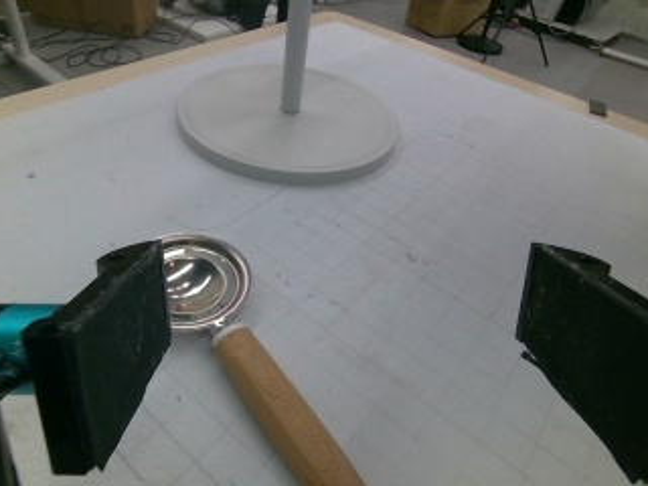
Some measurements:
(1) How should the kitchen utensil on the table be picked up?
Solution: It should be grasped firmly by its wooden handle.
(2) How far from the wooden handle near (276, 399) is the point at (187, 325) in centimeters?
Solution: approx. 6.5 centimetres
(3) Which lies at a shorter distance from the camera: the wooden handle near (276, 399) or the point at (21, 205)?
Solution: the wooden handle near (276, 399)
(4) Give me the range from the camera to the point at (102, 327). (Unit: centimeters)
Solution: approx. 6.8 centimetres
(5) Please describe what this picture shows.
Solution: The picture shows a shiny metal kitchen utensil with a wooden handle lying on a white table between two black gripper fingers, with a pole on a round, pale base behind it and cardboard boxes and cables in the background.
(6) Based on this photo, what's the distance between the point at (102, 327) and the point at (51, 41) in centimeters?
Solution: approx. 236.9 centimetres
